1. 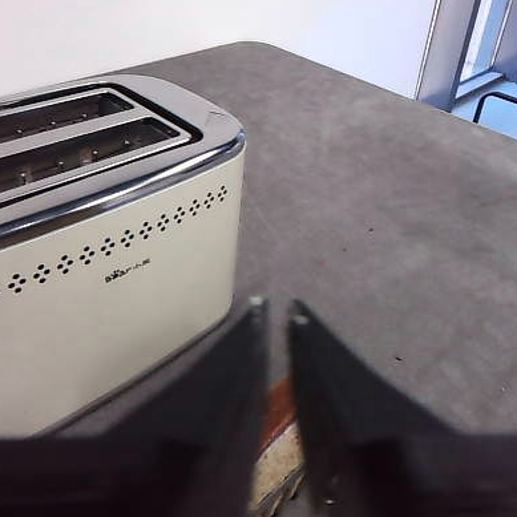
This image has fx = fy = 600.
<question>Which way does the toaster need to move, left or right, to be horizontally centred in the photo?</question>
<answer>right</answer>
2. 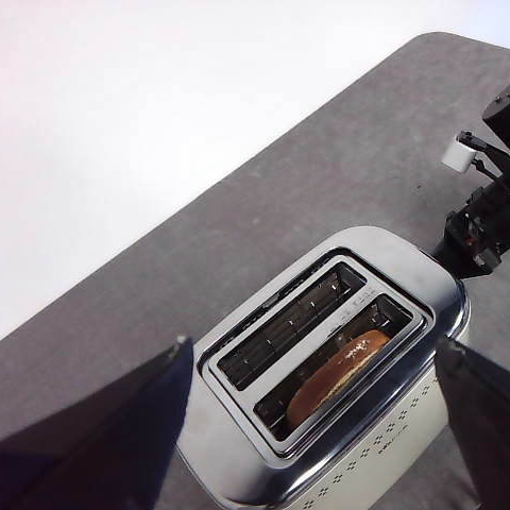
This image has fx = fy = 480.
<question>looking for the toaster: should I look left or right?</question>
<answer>right</answer>
